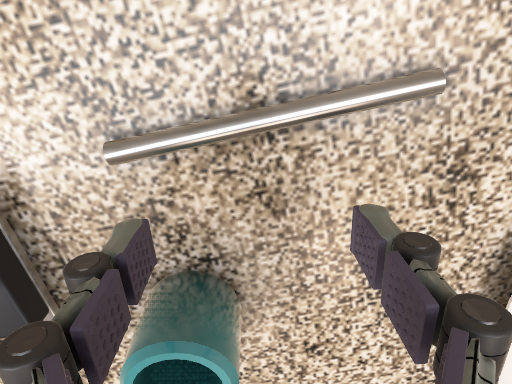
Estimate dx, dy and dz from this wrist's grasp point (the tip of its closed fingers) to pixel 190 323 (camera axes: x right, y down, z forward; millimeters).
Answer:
(-30, 42, 26)

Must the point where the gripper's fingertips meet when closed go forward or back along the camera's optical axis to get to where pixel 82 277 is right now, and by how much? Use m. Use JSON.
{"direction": "back", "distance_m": 0.032}

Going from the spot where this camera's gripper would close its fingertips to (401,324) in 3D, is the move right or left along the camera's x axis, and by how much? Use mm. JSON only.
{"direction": "right", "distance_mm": 46}

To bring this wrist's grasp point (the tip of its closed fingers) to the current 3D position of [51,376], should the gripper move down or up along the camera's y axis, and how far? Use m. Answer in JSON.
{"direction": "down", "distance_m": 0.019}

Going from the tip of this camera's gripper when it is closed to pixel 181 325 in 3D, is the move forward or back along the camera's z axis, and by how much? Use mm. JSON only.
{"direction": "forward", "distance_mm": 24}

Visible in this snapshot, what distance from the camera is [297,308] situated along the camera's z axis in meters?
0.22

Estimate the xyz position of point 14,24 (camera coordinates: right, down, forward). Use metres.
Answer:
(-0.105, -0.073, 0.147)

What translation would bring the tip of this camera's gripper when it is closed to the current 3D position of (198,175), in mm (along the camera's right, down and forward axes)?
(-29, -31, 40)

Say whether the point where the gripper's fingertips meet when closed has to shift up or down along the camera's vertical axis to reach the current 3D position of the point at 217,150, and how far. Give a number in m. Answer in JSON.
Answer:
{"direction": "up", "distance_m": 0.043}

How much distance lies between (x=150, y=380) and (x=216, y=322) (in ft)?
0.17

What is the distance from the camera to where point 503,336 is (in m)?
0.08

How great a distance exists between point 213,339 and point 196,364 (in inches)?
2.14

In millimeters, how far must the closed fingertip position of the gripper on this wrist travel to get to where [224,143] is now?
59

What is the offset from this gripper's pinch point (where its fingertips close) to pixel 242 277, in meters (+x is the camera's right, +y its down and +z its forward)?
(-0.007, 0.030, 0.068)

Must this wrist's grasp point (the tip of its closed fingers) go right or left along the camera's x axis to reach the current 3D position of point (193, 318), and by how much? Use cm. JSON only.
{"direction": "left", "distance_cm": 3.0}

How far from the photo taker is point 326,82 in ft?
0.53

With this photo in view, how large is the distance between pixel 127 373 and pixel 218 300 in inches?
2.14

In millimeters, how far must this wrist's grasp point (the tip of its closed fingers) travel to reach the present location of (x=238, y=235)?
57

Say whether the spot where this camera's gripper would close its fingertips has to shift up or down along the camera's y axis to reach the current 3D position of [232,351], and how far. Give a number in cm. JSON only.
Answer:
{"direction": "down", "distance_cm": 5.7}

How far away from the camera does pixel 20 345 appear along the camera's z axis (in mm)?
82
